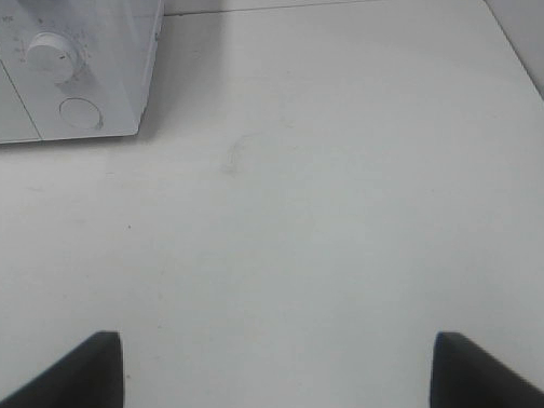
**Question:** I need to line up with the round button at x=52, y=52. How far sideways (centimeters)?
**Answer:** 17.1 centimeters left

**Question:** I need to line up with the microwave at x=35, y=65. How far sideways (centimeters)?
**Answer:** 18.8 centimeters left

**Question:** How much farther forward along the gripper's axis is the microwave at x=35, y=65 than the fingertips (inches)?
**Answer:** ~14.1 inches

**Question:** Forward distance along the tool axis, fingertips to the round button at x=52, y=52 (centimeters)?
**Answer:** ~35.3 centimeters

